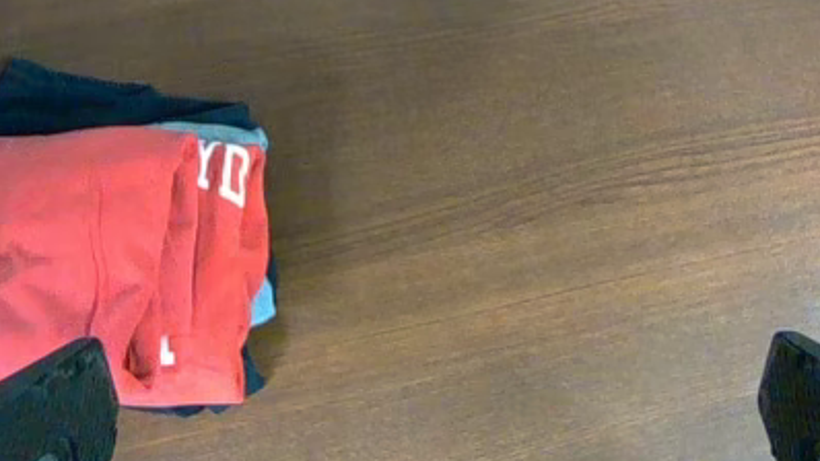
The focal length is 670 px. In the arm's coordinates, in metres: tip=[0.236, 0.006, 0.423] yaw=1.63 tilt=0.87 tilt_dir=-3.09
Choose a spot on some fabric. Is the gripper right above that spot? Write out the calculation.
Fabric: at (50, 239)
Where the gripper would land: (430, 413)
Gap right in the image ≈ -0.239 m
Gap up in the image ≈ 0.094 m
Image right, in the arm's axes = (cos(yaw), sin(yaw)) = (cos(1.63), sin(1.63)) = (-0.059, 0.998)
Image up, in the arm's axes = (-sin(yaw), cos(yaw)) = (-0.998, -0.059)
Move = gap right × image right + gap up × image up = -0.239 × (-0.059, 0.998) + 0.094 × (-0.998, -0.059) = (-0.080, -0.244) m
New position = tip + move = (0.236, 0.006) + (-0.080, -0.244) = (0.156, -0.238) m
Distance to move = √((-0.080)² + (-0.244)²) = 0.257 m
Lined up (within 0.02 m)? 0.257 ≥ 0.02, so no
